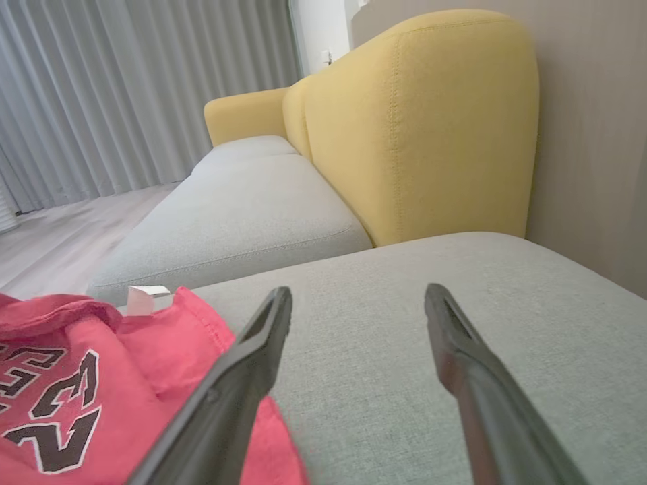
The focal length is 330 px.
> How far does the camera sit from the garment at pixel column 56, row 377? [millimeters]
272 millimeters
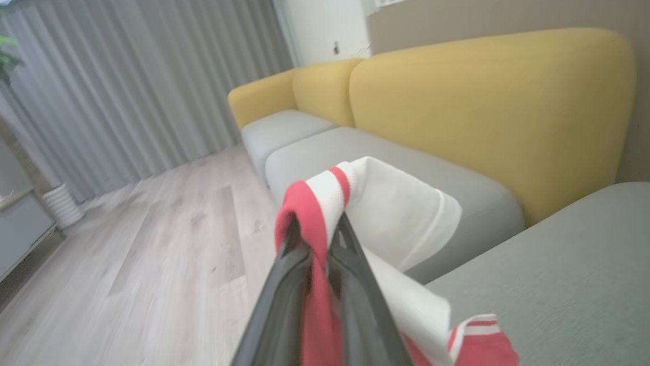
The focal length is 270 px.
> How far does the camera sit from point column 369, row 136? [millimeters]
1327 millimeters
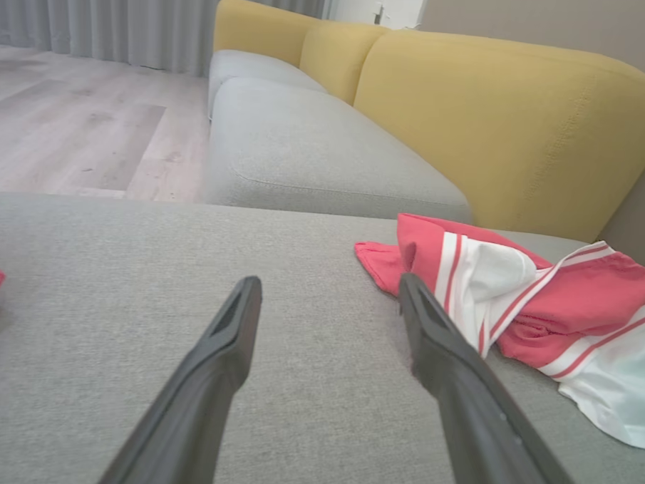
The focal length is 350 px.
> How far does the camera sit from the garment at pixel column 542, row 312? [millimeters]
261 millimeters
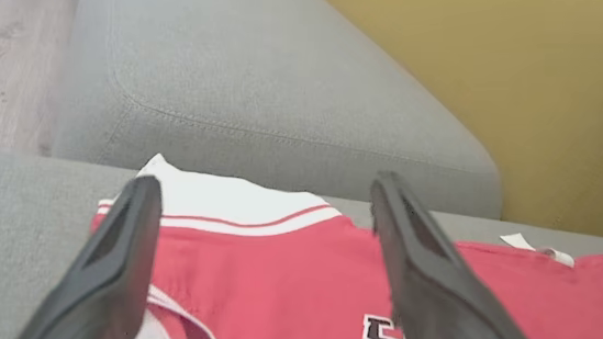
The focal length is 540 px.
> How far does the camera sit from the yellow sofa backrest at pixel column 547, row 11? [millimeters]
788 millimeters
